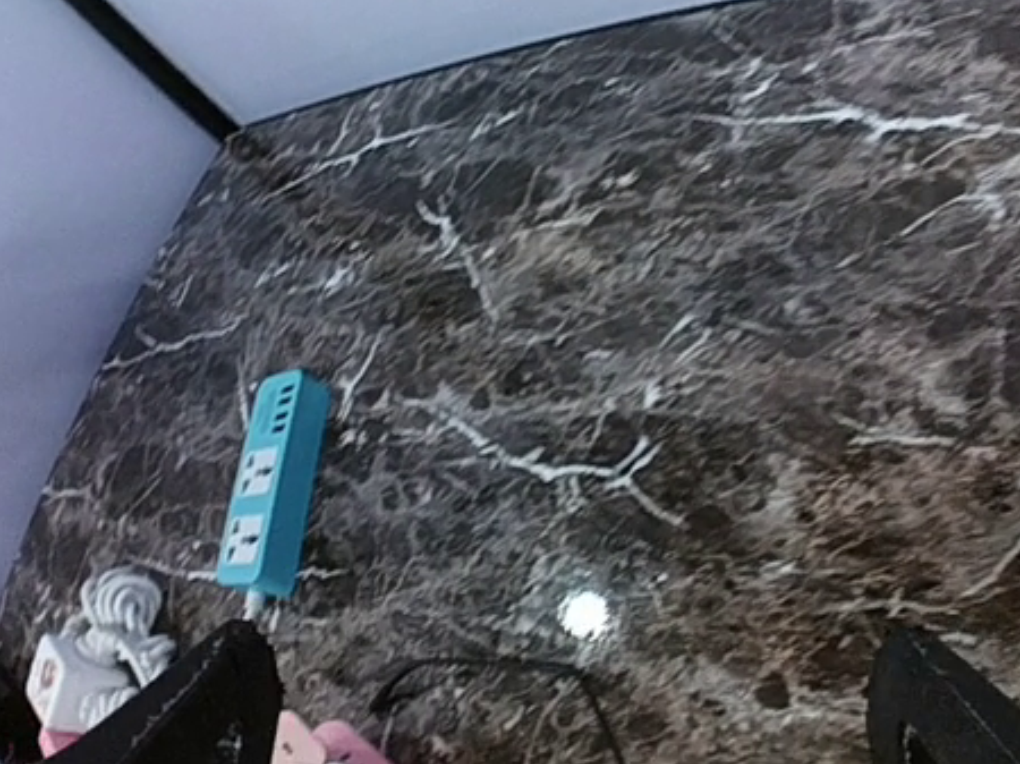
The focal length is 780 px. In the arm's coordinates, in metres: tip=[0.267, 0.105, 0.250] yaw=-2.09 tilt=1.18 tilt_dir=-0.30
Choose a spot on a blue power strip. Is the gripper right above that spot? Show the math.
Blue power strip: at (268, 511)
Spot straight below the gripper: (860, 745)
Error right in the picture: about -0.340 m
Error up in the picture: about 0.156 m
Picture right, in the arm's axes = (cos(yaw), sin(yaw)) = (cos(-2.09), sin(-2.09)) = (-0.496, -0.868)
Picture up, in the arm's axes = (-sin(yaw), cos(yaw)) = (0.868, -0.496)
Move = error right * picture right + error up * picture up = -0.340 * (-0.496, -0.868) + 0.156 * (0.868, -0.496) = (0.304, 0.218) m
Goal = tip + move = (0.267, 0.105) + (0.304, 0.218) = (0.571, 0.323) m
Distance to move = sqrt(0.304^2 + 0.218^2) = 0.374 m
Lined up (within 0.02 m)? 0.374 >= 0.02, so no
